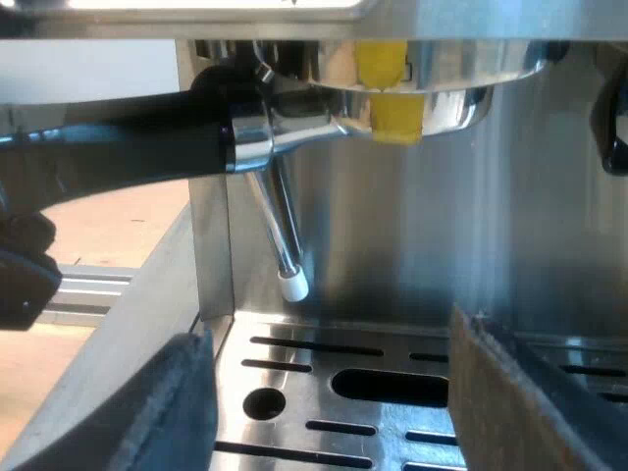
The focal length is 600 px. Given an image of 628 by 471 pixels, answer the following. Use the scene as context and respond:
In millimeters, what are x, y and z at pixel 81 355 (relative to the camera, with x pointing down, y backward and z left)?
(55, -303, 121)

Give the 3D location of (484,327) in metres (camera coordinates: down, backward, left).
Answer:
(0.015, -0.108, -0.029)

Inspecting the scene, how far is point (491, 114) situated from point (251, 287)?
0.467 feet

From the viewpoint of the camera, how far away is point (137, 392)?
88mm

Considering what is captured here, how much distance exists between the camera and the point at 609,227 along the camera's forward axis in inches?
10.28

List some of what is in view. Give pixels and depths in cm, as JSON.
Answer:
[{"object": "holder", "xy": [275, 128], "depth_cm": 18.1}, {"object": "steam wand", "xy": [275, 226], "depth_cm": 27.5}, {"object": "drip tray", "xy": [294, 378], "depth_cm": 27.6}]

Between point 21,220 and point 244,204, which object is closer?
point 21,220

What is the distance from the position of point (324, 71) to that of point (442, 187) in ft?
0.399

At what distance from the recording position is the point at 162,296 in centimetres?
34.2

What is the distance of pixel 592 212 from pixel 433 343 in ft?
0.308

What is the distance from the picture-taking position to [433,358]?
0.934 ft

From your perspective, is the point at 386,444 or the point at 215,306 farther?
the point at 215,306

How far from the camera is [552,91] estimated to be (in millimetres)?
241

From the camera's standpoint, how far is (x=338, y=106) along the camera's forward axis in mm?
182

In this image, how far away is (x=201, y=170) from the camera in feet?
0.576

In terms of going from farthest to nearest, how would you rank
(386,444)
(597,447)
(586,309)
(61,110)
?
(586,309)
(386,444)
(61,110)
(597,447)

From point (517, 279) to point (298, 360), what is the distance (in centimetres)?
11.0

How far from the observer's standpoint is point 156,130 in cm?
16.5
